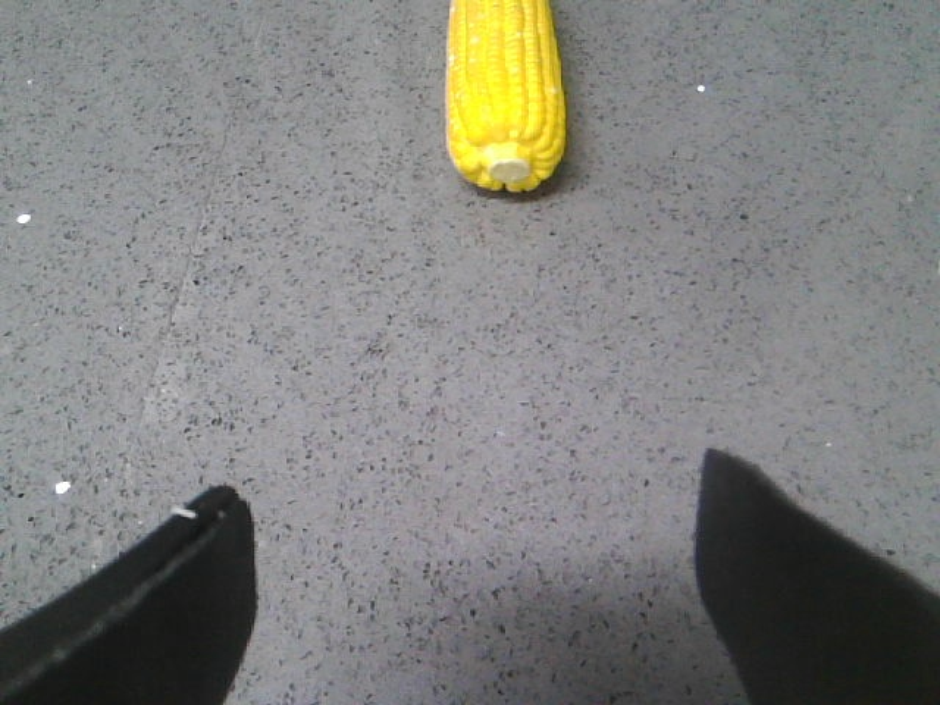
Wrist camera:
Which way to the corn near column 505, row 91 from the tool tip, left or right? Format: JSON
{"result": "right"}

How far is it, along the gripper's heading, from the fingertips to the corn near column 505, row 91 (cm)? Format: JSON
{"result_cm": 21.4}

